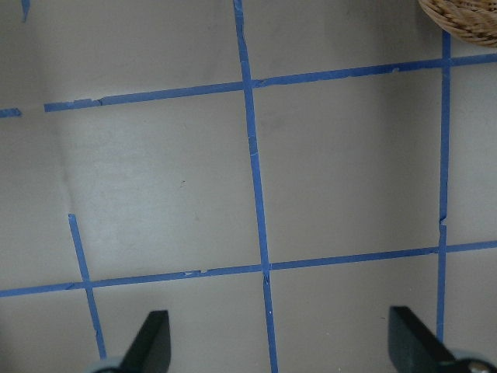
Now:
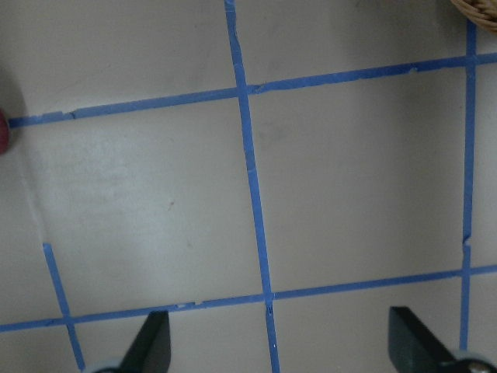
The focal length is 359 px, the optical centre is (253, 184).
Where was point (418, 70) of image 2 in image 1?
[400, 70]
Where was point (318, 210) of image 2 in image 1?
[311, 191]
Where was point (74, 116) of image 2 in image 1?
[101, 103]
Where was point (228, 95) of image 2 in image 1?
[235, 88]
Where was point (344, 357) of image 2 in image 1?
[332, 325]
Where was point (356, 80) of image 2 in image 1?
[346, 77]
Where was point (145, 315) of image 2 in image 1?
[156, 281]
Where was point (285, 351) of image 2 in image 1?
[279, 318]
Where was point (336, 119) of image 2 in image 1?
[328, 111]
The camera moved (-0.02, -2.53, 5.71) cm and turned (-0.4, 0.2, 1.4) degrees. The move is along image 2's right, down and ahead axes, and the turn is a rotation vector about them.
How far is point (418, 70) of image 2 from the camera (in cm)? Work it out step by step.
Match in image 1: (400, 70)
Lens distortion: small
Corrected for the turn = (400, 70) rotated by (0.4, -0.2, -1.4) degrees = (396, 64)
Parallax in x = 396 - 418 = -22 px
Pixels from centre = 396 - 253 = 143 px
Depth = (focal length · move right - pixels from centre · move ahead) / parallax = (359 · (-0.02) - 143 · 5.71) / (-22) = (-7.18 - 816.53) / (-22) = -823.71 / (-22) = 37.4 cm
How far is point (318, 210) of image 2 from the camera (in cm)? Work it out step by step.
Match in image 1: (311, 191)
Lens distortion: small
Corrected for the turn = (311, 191) rotated by (0.4, -0.2, -1.4) degrees = (310, 187)
Parallax in y = 187 - 210 = -23 px
Pixels from centre = 187 - 184 = 3 px
Depth = (focal length · move down - pixels from centre · move ahead) / parallax = (359 · (-2.53) - 3 · 5.71) / (-23) = (-908.27 - 17.13) / (-23) = -925.4 / (-23) = 40.2 cm
